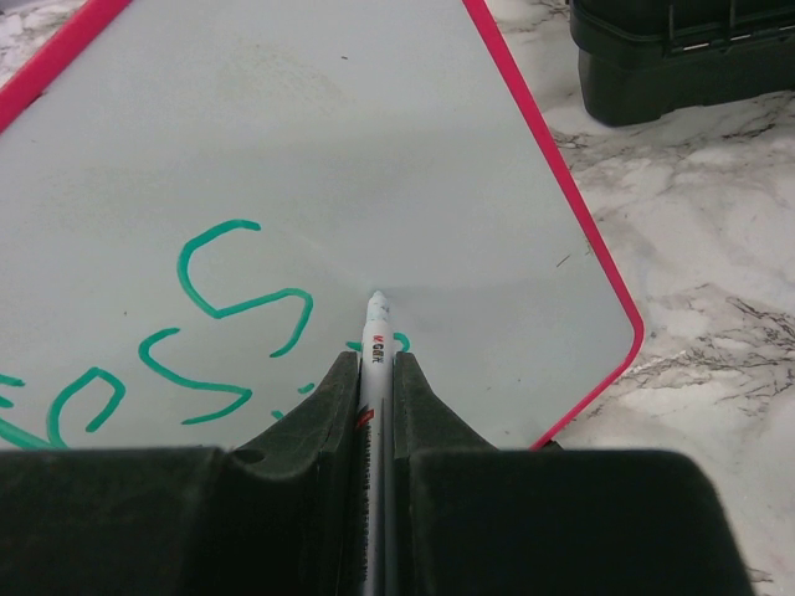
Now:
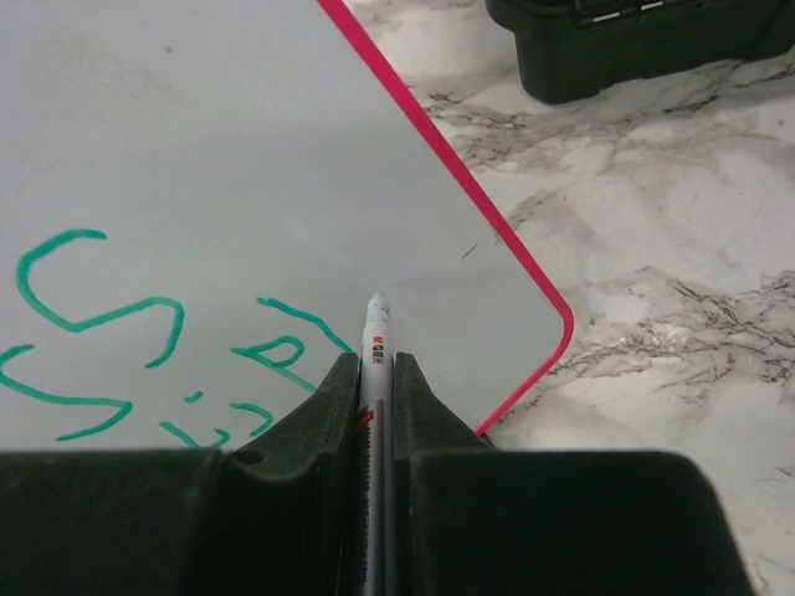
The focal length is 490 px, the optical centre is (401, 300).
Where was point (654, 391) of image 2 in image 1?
[714, 403]
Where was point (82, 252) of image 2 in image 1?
[238, 242]
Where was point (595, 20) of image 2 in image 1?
[685, 49]
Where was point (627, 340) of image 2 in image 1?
[688, 353]
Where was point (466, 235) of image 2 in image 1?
[563, 244]
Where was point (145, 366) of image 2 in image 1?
[271, 356]
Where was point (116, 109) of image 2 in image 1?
[291, 110]
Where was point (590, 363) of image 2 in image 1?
[651, 374]
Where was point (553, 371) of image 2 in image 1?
[617, 381]
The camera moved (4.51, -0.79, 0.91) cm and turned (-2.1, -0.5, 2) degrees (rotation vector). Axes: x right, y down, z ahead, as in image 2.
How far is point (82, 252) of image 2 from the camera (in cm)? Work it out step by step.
Match in image 1: (238, 242)
Lens distortion: small
Without the rotation = (238, 242) rotated by (2.1, 0.5, -2) degrees = (240, 230)
Disparity in x = 240 − 82 = 158 px
Pixels from centre = 240 − 401 = -161 px
Depth = (focal length × move right − pixels from centre × move ahead) ÷ disparity = (490 × 4.51 − (-161) × 0.91) ÷ 158 = (2209.9 − (-146.51)) ÷ 158 = 2356.41 ÷ 158 = 14.9 cm
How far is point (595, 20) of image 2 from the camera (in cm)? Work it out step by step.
Match in image 1: (685, 49)
Lens distortion: small
Without the rotation = (685, 49) rotated by (2.1, 0.5, -2) degrees = (687, 14)
Disparity in x = 687 − 595 = 92 px
Pixels from centre = 687 − 401 = 286 px
Depth = (focal length × move right − pixels from centre × move ahead) ÷ disparity = (490 × 4.51 − 286 × 0.91) ÷ 92 = (2209.9 − 260.26) ÷ 92 = 1949.64 ÷ 92 = 21.2 cm
